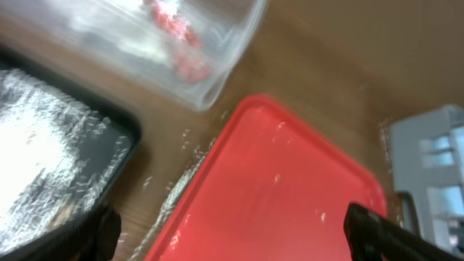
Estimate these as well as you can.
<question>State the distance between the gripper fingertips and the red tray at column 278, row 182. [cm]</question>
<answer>24.5</answer>
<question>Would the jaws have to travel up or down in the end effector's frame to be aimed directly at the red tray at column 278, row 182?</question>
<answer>down</answer>
